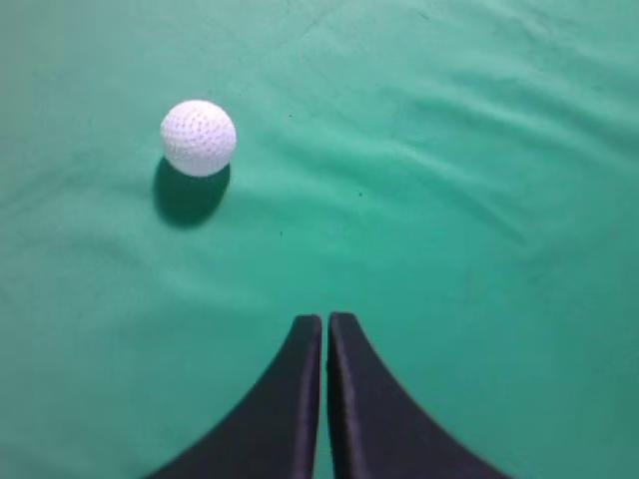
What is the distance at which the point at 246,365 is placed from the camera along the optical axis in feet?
0.867

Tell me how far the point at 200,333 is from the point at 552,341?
0.199 meters

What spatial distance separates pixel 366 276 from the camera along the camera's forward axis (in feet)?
0.922

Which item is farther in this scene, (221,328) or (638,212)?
(638,212)

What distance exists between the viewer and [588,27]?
1.094 feet

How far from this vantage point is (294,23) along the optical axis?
31.2cm

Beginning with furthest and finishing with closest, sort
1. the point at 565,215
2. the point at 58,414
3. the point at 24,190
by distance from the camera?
the point at 565,215 → the point at 24,190 → the point at 58,414

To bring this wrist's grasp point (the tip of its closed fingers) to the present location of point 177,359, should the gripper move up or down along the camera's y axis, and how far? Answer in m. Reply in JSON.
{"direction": "down", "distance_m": 0.041}

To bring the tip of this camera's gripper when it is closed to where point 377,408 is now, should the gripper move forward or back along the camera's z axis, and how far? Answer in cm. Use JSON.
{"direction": "back", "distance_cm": 4.3}

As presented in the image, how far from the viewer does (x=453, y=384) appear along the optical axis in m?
0.273

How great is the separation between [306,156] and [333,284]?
0.078 meters

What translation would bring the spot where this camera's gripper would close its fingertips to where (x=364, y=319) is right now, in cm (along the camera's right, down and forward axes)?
(2.3, 2.3, 15.5)

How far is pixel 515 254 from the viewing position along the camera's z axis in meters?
0.293

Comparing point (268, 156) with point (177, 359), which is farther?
point (268, 156)

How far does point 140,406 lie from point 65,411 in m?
0.037

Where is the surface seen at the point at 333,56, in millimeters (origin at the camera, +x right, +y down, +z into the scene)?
(9, -105, 309)

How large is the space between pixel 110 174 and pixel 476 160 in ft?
0.711

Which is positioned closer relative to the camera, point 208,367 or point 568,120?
point 208,367

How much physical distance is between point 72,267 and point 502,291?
241 millimetres

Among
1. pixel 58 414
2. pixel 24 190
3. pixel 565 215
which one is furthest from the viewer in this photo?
pixel 565 215

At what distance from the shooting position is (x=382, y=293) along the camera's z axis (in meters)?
0.280

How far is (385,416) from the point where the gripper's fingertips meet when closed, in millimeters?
46

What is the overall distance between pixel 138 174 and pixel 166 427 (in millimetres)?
138

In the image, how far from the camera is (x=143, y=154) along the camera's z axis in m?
0.283

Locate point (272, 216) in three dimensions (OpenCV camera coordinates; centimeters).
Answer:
(-2.7, -0.4, 28.3)

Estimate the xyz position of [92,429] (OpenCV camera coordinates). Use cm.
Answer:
(-11.5, 10.5, 25.1)

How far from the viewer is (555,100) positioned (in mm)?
318
